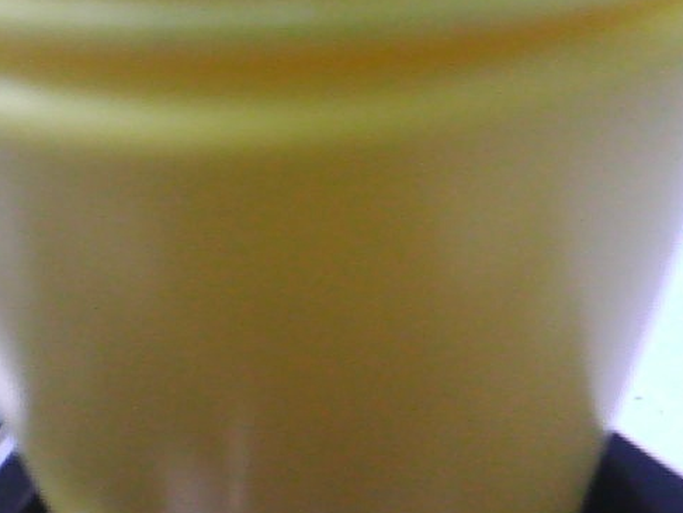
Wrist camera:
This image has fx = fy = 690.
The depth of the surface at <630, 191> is 76mm.
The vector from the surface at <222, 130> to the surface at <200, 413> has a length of 22mm.
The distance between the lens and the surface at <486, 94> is 61mm.
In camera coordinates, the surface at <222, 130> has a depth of 54mm.
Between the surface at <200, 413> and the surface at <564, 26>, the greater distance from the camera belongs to the surface at <564, 26>.
